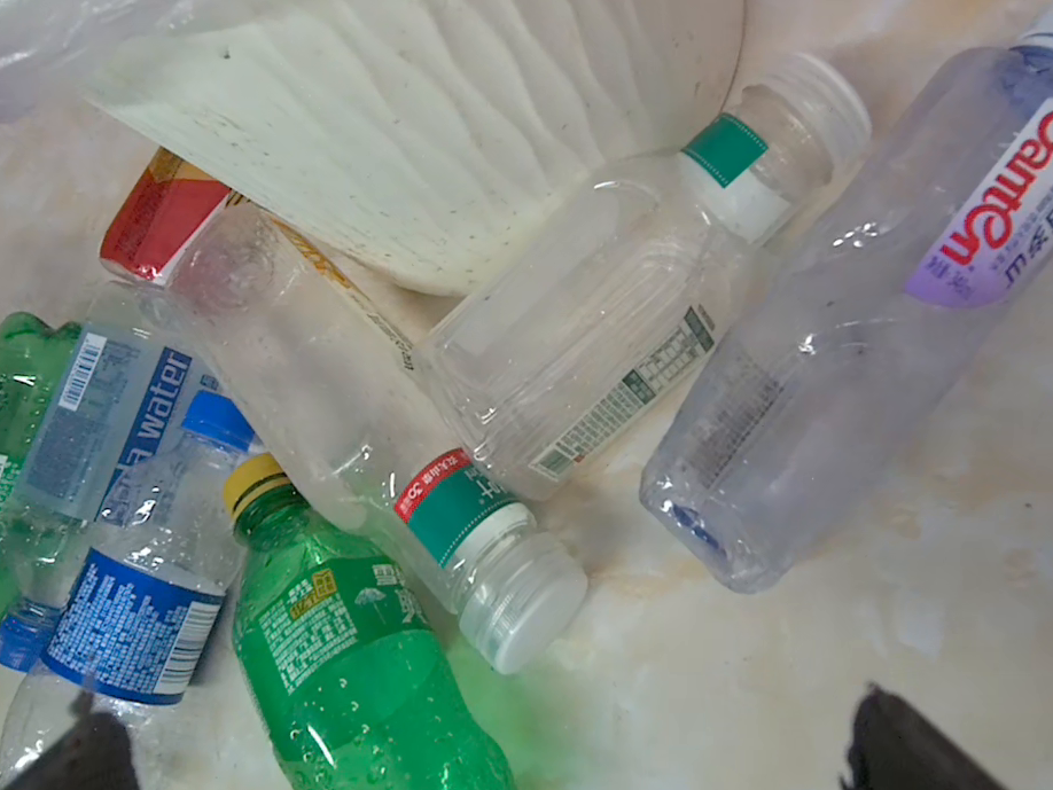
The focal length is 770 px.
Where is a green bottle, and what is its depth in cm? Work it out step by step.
Pixel: (374, 722)
Edge pixels: (269, 738), (452, 670)
Apparent span = sqrt((452 - 269)^2 + (738 - 670)^2) = 195 px
Actual span ≈ 5.9 cm
Distance = focal length * actual span / apparent span = 770 * 5.9 / 195 = 23.3 cm
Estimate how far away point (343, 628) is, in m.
0.248
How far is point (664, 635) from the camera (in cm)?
25.4
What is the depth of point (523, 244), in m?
0.292
